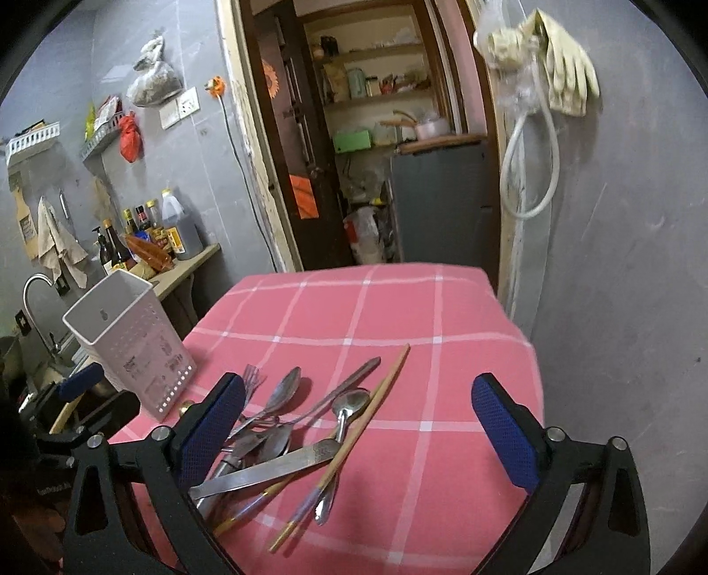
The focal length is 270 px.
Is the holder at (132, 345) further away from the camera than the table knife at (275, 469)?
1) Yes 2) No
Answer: 1
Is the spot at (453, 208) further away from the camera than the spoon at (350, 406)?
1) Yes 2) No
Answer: 1
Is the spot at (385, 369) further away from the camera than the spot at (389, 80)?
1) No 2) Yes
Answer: 1
